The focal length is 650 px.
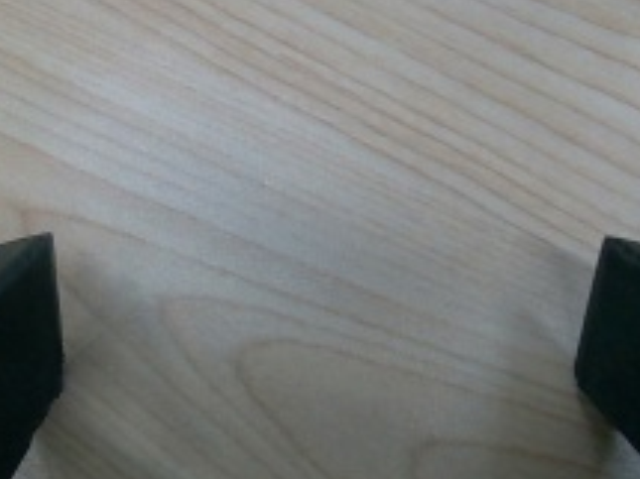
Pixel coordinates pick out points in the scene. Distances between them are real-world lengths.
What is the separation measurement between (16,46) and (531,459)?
0.121 metres

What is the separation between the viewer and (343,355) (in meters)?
0.102

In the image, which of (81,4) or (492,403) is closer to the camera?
(492,403)

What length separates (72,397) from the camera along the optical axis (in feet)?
0.313

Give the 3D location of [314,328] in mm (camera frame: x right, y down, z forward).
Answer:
(-1, 14, 104)

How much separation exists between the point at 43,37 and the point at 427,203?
85mm

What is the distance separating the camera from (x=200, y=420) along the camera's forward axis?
0.096 m

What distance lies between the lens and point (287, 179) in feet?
0.384

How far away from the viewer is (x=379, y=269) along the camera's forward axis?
0.110 metres

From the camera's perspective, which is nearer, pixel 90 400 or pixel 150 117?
pixel 90 400

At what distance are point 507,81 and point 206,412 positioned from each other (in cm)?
8.6

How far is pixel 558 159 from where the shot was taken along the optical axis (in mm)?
124

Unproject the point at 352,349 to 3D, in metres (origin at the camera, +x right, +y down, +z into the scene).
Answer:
(0.005, 0.017, 0.103)

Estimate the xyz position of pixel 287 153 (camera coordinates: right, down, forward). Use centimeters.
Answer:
(-0.6, -1.6, 12.0)

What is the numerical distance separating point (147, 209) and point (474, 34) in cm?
7.7

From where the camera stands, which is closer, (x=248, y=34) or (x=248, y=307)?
(x=248, y=307)

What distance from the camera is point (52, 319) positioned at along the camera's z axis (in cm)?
8.2

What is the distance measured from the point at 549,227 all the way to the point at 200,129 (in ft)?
0.213

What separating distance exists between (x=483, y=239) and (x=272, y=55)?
5.6cm

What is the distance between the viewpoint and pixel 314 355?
4.02 inches

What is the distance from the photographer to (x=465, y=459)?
97 mm
